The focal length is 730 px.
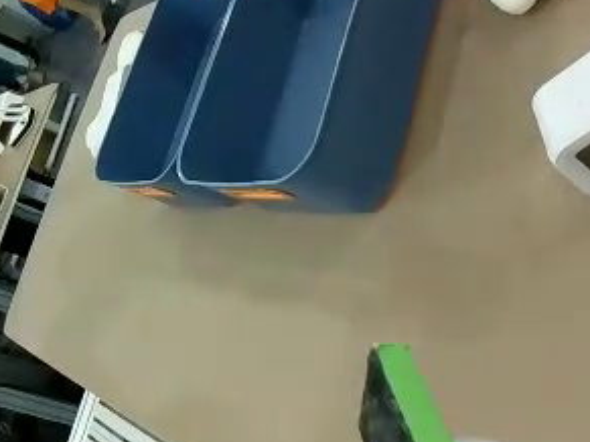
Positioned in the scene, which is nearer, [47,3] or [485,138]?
[485,138]

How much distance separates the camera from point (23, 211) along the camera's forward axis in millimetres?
2081

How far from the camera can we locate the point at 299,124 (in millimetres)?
708

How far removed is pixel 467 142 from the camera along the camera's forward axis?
0.543 m

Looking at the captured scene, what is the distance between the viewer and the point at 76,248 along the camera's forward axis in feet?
3.395

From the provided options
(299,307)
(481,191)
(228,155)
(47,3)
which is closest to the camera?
(481,191)

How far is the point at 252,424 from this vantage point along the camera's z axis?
2.007ft

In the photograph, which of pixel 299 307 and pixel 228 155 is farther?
pixel 228 155

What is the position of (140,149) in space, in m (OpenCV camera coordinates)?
(-0.184, -0.085, 0.858)

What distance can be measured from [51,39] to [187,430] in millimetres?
4682

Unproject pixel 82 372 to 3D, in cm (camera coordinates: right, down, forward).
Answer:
(-26.4, 19.3, 88.1)

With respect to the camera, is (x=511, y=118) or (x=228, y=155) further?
(x=228, y=155)

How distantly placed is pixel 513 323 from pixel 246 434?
26.6 cm

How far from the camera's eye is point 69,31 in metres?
4.522

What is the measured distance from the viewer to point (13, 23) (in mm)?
4824

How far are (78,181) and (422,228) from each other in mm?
729

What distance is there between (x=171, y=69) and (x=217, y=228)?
236mm

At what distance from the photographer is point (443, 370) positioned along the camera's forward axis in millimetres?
489

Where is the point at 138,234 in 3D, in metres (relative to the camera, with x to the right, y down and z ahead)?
(-0.193, 0.017, 0.896)

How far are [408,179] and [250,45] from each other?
0.241 metres

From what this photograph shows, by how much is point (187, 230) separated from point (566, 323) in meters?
0.478

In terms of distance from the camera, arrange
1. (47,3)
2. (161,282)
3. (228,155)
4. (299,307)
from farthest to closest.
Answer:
1. (47,3)
2. (161,282)
3. (228,155)
4. (299,307)

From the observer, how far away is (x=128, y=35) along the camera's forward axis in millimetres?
1196
